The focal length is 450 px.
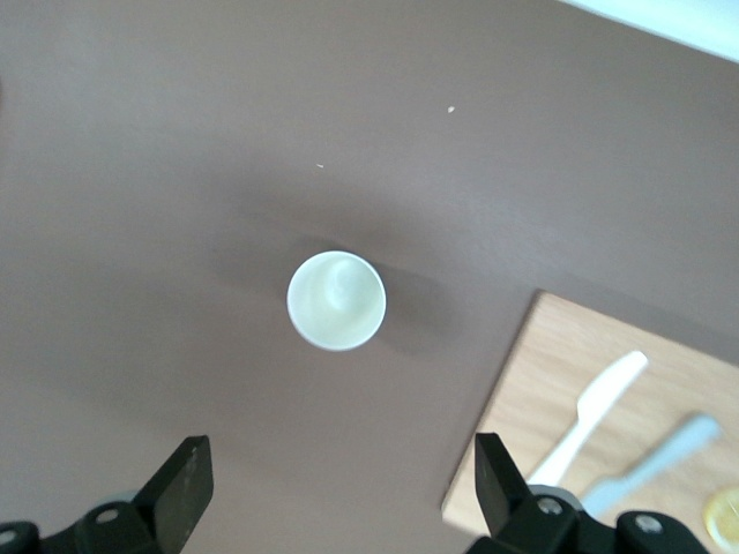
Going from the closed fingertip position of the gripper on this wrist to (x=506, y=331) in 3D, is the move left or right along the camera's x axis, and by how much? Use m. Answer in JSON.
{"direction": "right", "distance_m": 0.134}

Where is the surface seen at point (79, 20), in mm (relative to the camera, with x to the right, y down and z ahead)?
(-278, -245, 419)

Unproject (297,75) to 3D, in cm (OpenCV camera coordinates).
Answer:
(-6.8, -18.5, 40.4)

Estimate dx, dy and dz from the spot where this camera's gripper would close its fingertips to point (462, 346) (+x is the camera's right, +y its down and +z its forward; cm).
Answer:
(9.5, 0.4, 25.3)

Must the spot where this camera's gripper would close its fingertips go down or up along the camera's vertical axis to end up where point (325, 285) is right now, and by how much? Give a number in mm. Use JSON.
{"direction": "up", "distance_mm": 54}

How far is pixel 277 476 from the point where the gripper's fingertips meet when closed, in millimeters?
331

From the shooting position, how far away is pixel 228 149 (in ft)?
1.37

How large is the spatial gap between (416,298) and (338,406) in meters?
0.13

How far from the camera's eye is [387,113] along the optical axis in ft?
1.31

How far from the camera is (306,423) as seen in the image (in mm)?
442

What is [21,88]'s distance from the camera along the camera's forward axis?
43.3cm

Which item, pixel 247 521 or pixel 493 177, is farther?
pixel 247 521

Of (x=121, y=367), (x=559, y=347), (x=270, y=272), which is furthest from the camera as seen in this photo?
(x=121, y=367)

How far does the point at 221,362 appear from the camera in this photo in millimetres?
444

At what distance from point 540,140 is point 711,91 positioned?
5.58 inches

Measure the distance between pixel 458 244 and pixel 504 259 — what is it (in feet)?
0.14

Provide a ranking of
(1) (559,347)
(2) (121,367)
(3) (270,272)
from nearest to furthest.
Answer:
(1) (559,347) < (3) (270,272) < (2) (121,367)

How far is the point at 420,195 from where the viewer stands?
15.94 inches

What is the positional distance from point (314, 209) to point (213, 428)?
0.25 m

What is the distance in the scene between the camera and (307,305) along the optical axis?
0.38m

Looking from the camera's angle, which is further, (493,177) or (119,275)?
(119,275)

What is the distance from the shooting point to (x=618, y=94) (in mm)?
377

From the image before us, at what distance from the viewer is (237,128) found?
41.6 cm

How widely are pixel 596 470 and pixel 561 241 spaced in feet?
0.69

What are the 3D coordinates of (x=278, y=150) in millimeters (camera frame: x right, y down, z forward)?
(-87, -119, 414)

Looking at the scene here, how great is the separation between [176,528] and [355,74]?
376 mm
